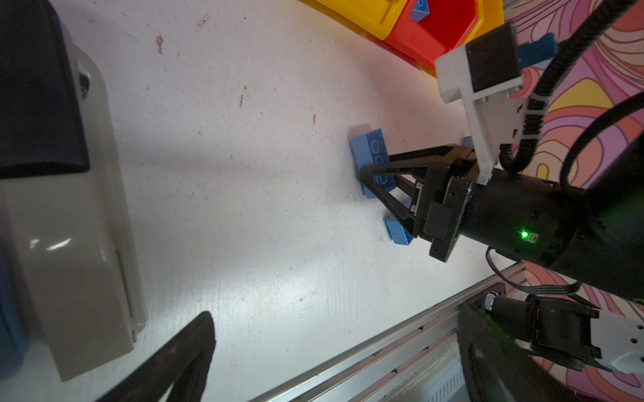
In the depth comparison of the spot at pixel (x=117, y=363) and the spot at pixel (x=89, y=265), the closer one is the spot at pixel (x=89, y=265).
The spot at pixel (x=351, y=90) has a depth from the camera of 25.0 cm.
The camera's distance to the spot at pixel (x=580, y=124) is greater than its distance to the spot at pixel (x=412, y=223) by 36.1 cm.
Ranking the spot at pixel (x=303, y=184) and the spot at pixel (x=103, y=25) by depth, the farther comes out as the spot at pixel (x=303, y=184).
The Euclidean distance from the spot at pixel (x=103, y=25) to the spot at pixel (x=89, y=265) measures 12.8 cm.
